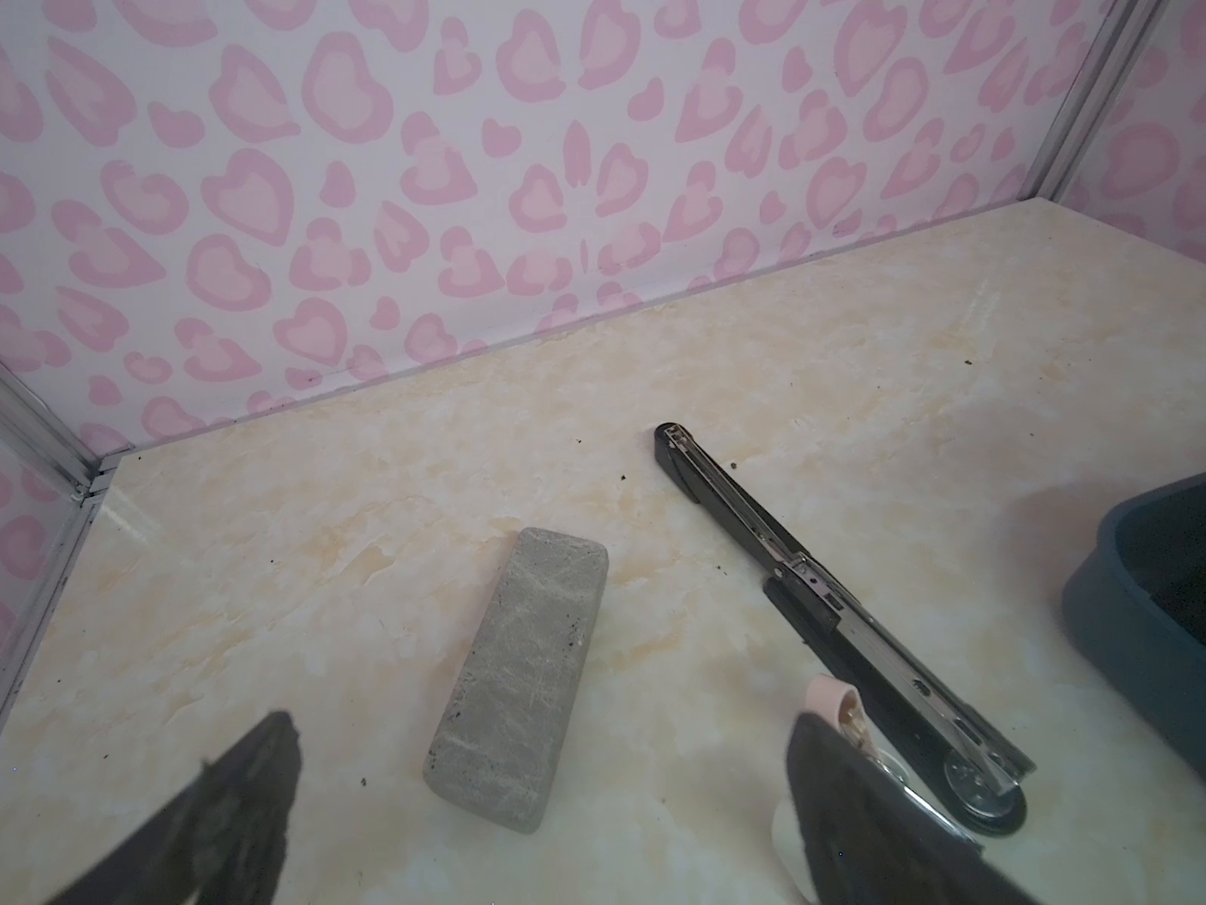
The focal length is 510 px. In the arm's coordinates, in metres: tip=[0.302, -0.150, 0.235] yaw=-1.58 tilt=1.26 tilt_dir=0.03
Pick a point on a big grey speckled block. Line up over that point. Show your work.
Big grey speckled block: at (523, 675)
Going straight down, the gripper lands: below the image
Gap right in the image: about -0.029 m
Gap up in the image: about 0.094 m
Image right, in the arm's axes = (cos(yaw), sin(yaw)) = (cos(-1.58), sin(-1.58)) = (-0.009, -1.000)
Image up, in the arm's axes = (-sin(yaw), cos(yaw)) = (1.000, -0.009)
Move = gap right * image right + gap up * image up = -0.029 * (-0.009, -1.000) + 0.094 * (1.000, -0.009) = (0.094, 0.028) m
Goal = tip + move = (0.302, -0.150) + (0.094, 0.028) = (0.396, -0.122) m
Distance to move = sqrt(0.094^2 + 0.028^2) = 0.098 m
Lined up already (within 0.02 m)? 0.098 >= 0.02, so no
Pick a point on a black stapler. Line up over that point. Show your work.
Black stapler: at (842, 626)
Going straight down, the gripper lands: below the image
Gap right in the image: about 0.161 m
Gap up in the image: about 0.112 m
Image right, in the arm's axes = (cos(yaw), sin(yaw)) = (cos(-1.58), sin(-1.58)) = (-0.009, -1.000)
Image up, in the arm's axes = (-sin(yaw), cos(yaw)) = (1.000, -0.009)
Move = gap right * image right + gap up * image up = 0.161 * (-0.009, -1.000) + 0.112 * (1.000, -0.009) = (0.111, -0.162) m
Goal = tip + move = (0.302, -0.150) + (0.111, -0.162) = (0.413, -0.312) m
Distance to move = sqrt(0.111^2 + (-0.162)^2) = 0.196 m
Lined up already (within 0.02 m)? 0.196 >= 0.02, so no
